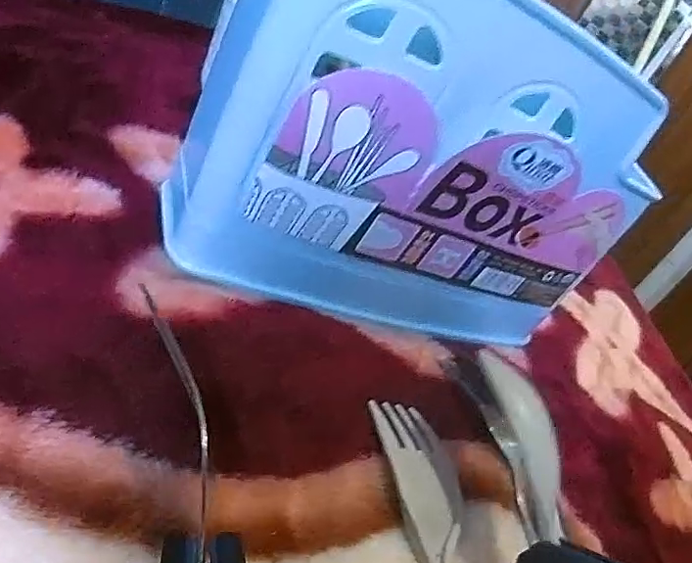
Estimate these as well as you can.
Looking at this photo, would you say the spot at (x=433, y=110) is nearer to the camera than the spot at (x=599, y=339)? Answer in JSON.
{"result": true}
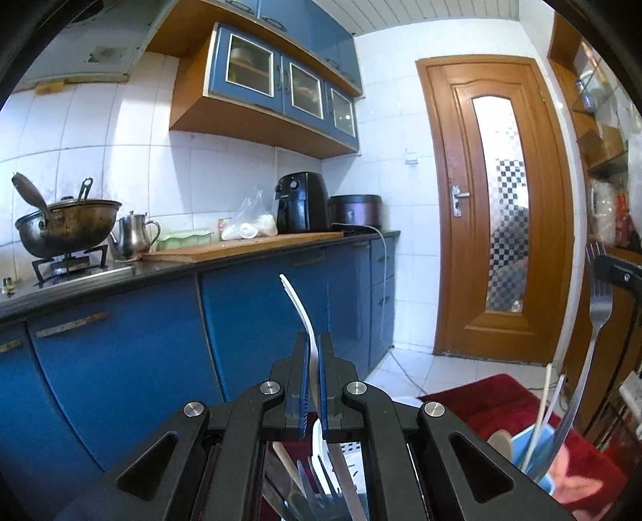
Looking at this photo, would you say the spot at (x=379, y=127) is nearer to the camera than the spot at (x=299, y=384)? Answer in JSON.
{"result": false}
